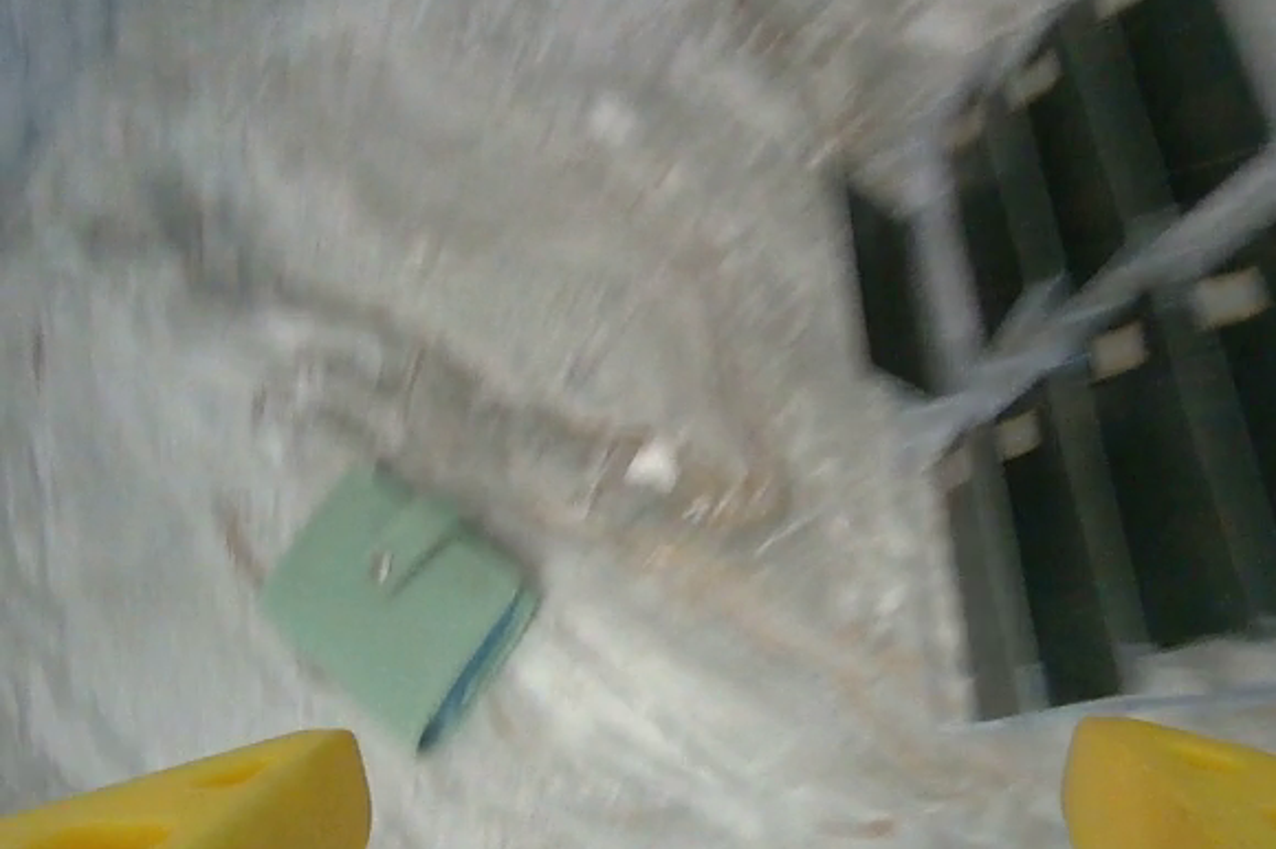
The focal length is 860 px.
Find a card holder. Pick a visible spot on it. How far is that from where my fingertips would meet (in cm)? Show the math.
Where the fingertips would meet: at (716, 766), depth: about 9.3 cm
Card holder: at (399, 605), depth: about 34.6 cm
Ahead = object depth - fingertip depth = 34.6 - 9.3 = 25.3 cm
Right of the fingertips: about -12.5 cm
Down from the fingertips: about 3.1 cm
Distance = sqrt(ahead^2 + right^2 + down^2) = sqrt(25.3^2 + (-12.5)^2 + 3.1^2) = 28.4 cm
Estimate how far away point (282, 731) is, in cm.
35.4
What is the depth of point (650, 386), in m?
0.35
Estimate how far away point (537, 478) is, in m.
0.35
